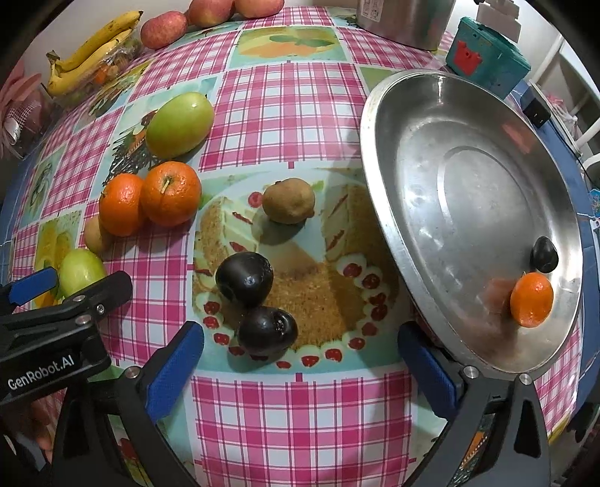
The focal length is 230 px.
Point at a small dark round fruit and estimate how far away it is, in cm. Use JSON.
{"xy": [267, 330], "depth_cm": 9.1}
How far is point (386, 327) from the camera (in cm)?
11.1
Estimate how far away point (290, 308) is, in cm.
11.5
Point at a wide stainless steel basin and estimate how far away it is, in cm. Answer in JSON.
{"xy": [465, 186], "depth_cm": 12.7}
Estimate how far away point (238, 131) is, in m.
0.141
